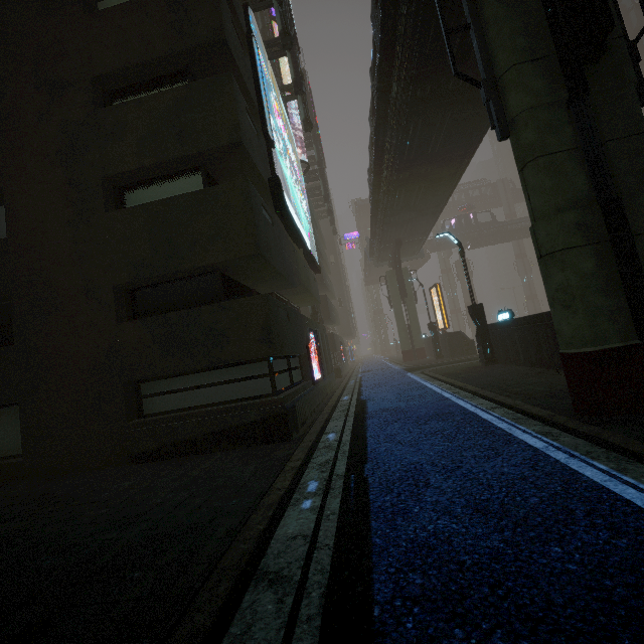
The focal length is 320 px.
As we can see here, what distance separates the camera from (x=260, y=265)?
8789 millimetres

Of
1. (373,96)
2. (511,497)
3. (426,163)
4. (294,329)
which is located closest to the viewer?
(511,497)

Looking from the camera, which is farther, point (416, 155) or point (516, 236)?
point (516, 236)

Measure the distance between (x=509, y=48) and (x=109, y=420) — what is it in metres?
11.8

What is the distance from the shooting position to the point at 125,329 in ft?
26.9

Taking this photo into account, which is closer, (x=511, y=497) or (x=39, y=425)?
(x=511, y=497)

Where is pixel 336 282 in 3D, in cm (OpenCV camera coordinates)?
(197, -537, 4353)

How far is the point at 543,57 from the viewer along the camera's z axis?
593 cm

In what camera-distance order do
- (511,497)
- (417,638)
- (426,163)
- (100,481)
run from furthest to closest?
(426,163) > (100,481) > (511,497) > (417,638)

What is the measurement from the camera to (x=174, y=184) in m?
8.92

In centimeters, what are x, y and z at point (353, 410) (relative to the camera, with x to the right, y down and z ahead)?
(100, 278, 1016)

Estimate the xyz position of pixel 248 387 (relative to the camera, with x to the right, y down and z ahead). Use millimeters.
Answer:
(-1872, 1668, 8148)

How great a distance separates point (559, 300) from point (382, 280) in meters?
53.5

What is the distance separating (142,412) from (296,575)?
7211 mm

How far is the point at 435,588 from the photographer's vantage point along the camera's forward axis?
92.4 inches

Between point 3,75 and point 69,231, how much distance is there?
5.43m

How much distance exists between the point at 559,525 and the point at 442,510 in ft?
3.32

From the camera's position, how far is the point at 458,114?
13930 millimetres

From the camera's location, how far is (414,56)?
35.4 ft

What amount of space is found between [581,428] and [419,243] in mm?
28454

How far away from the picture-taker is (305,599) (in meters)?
2.46

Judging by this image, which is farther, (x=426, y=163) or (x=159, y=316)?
(x=426, y=163)

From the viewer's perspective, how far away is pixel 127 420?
26.2 feet
